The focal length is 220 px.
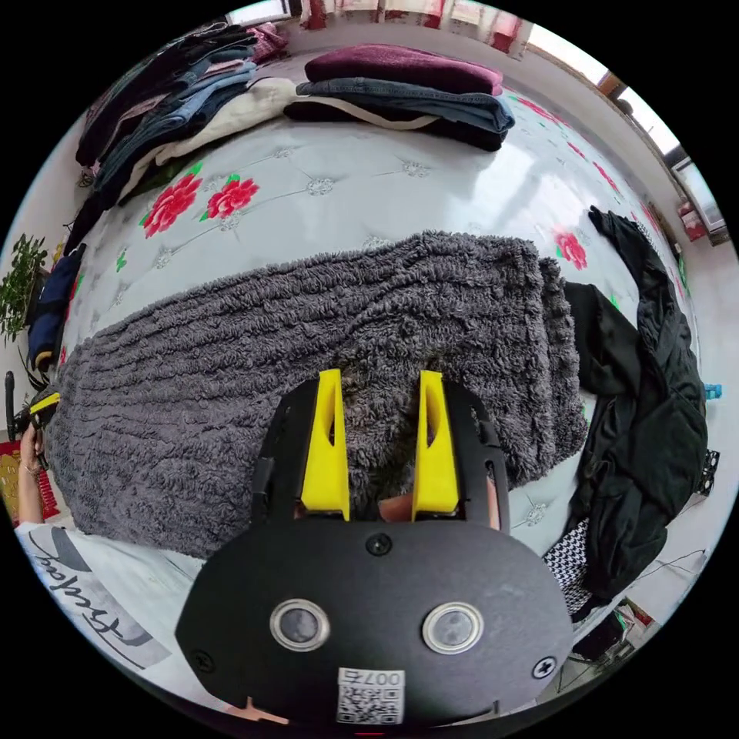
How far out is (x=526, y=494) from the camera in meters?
0.14

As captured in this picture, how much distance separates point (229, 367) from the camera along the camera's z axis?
0.462 feet

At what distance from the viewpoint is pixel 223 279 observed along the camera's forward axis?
13.9cm
